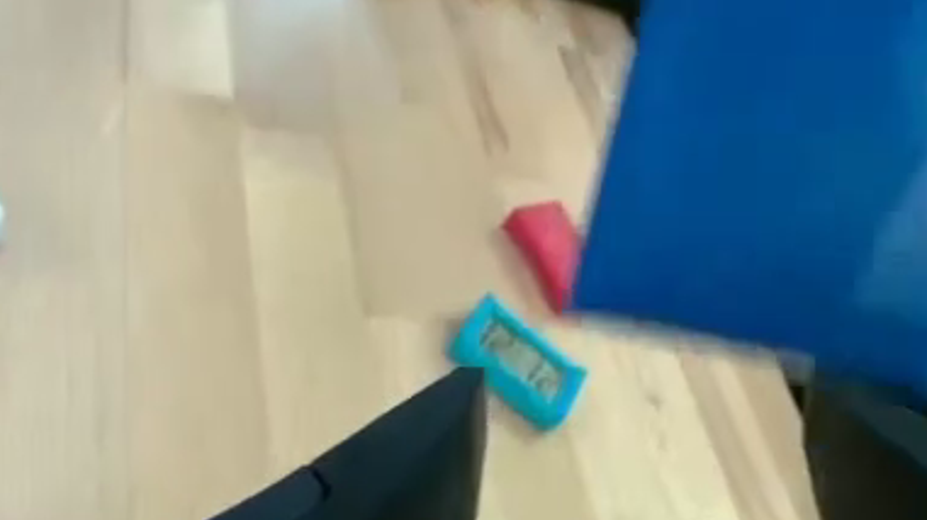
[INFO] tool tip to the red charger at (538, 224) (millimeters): 319
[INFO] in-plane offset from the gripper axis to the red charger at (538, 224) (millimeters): left 28, then down 68
